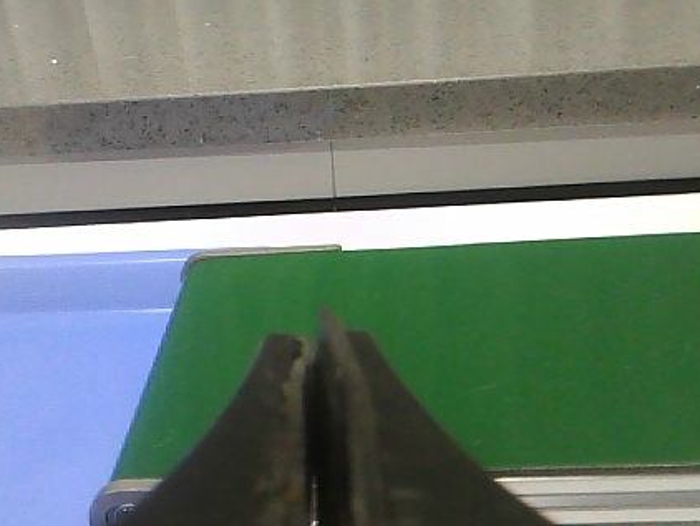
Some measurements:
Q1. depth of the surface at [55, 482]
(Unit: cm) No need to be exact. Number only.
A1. 37

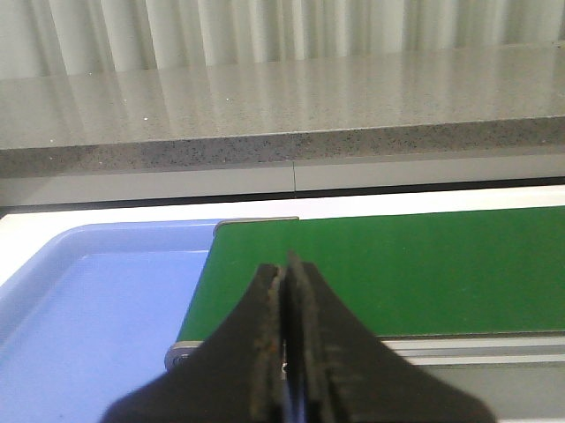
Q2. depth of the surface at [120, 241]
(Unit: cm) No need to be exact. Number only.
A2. 49

